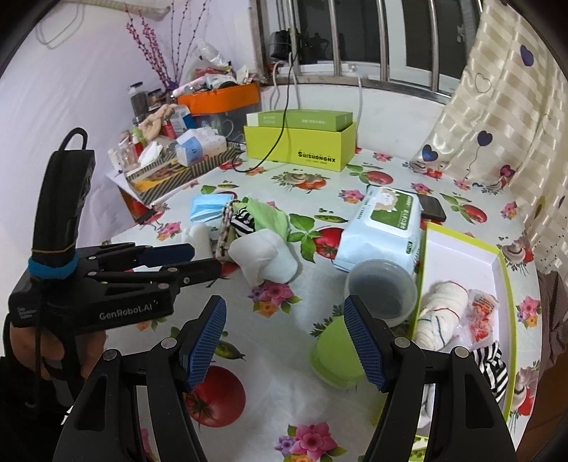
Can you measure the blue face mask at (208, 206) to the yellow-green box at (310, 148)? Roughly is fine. Estimated: 11in.
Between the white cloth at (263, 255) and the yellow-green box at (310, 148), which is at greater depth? Farther: the yellow-green box
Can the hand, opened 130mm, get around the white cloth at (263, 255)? Yes
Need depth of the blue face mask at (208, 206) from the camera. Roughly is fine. Its depth is about 14in.
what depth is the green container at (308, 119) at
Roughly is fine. Around 17in.
